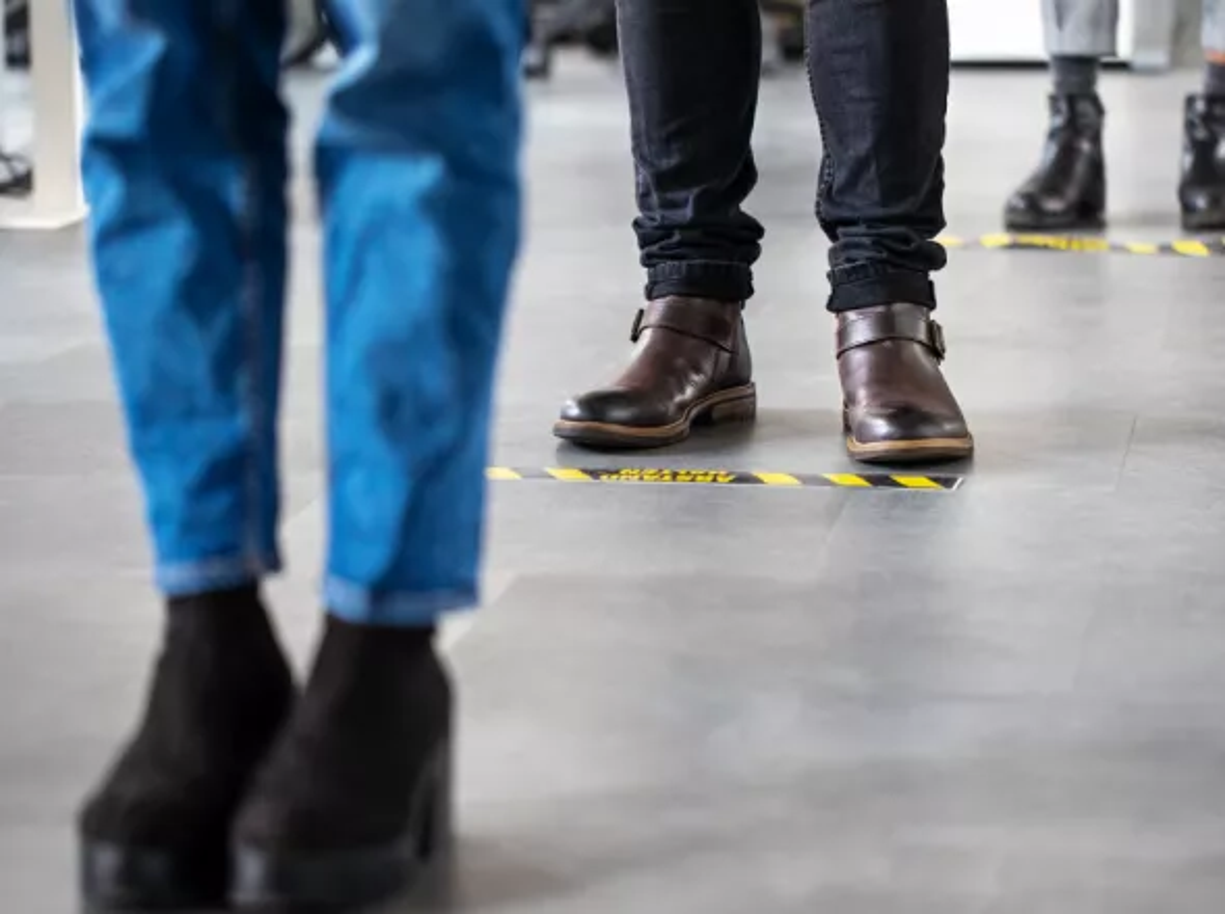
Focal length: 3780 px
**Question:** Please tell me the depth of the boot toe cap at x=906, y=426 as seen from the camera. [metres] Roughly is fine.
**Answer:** Approximately 3.2 m.

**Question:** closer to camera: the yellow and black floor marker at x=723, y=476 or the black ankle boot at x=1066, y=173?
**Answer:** The yellow and black floor marker, by the look of it.

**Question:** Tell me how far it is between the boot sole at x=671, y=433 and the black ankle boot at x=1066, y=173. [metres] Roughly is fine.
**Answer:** Straight line: 1.6 m.

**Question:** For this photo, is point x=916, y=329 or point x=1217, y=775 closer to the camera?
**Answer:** That's point x=1217, y=775.

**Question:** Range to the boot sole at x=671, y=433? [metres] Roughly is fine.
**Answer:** The depth is 3.3 m.

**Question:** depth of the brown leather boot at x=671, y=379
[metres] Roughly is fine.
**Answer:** The brown leather boot at x=671, y=379 sits about 3.3 m away.

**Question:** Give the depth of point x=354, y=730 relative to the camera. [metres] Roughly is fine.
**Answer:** I'd say 2.3 m.

